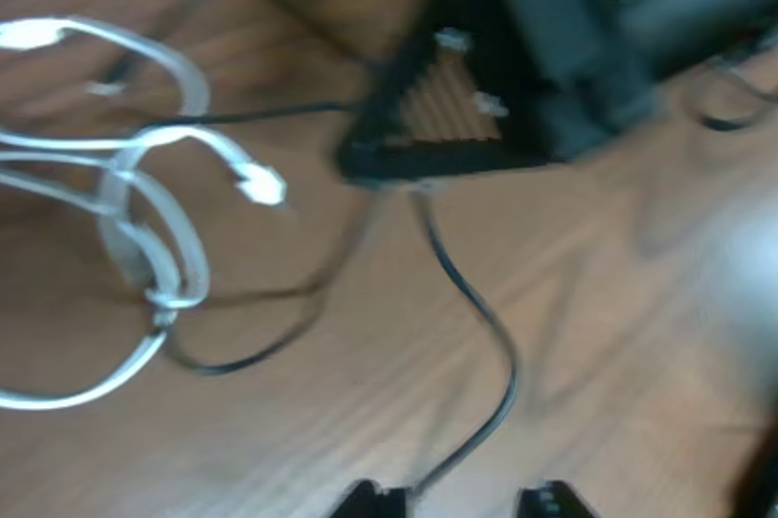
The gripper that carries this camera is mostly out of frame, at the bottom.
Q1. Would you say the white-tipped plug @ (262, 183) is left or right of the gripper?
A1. left

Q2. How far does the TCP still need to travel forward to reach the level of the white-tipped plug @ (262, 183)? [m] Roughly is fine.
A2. 0.22

